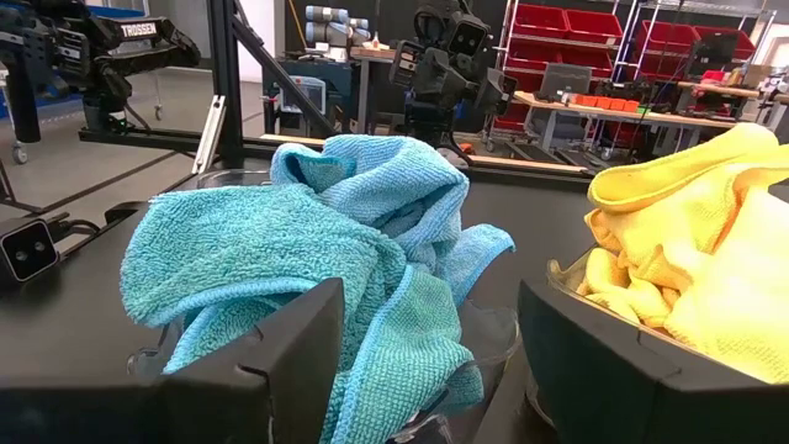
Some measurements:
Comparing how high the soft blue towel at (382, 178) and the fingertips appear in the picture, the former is higher.
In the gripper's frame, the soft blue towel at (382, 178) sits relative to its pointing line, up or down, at 0.003 m up.
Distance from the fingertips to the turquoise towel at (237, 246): 0.123 m.
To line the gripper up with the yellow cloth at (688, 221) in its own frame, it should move 0.185 m right and 0.035 m down.
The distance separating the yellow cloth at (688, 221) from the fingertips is 0.244 m.
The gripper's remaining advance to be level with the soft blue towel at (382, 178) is 0.118 m.
